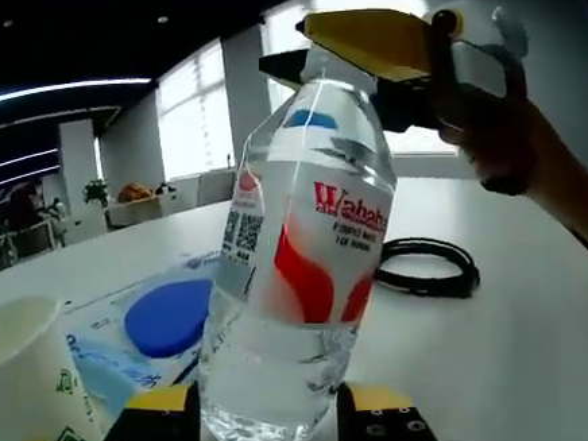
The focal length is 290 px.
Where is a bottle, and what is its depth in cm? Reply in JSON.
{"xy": [314, 181], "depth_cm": 8.1}
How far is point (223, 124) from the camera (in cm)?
361.1
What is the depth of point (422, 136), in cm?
209.1
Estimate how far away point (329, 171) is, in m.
0.082
